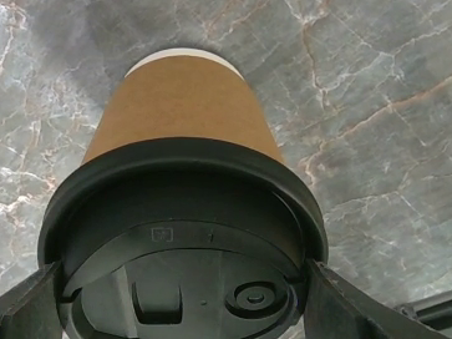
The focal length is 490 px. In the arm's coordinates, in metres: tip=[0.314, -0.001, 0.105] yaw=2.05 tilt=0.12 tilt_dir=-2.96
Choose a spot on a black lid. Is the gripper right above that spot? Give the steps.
Black lid: pixel (182, 272)
Where the gripper would land: (185, 272)
Error right in the image ≈ -0.001 m
Error up in the image ≈ 0.011 m
Image right, in the arm's axes = (cos(yaw), sin(yaw)) = (cos(2.05), sin(2.05)) = (-0.461, 0.887)
Image up, in the arm's axes = (-sin(yaw), cos(yaw)) = (-0.887, -0.461)
Move = error right · image right + error up · image up = -0.001 · (-0.461, 0.887) + 0.011 · (-0.887, -0.461) = (-0.009, -0.006) m
Target = tip + move = (0.314, -0.001) + (-0.009, -0.006) = (0.305, -0.007) m
Length of the move = √((-0.009)² + (-0.006)²) = 0.011 m
Lined up (within 0.02 m)? 0.011 < 0.02, so yes
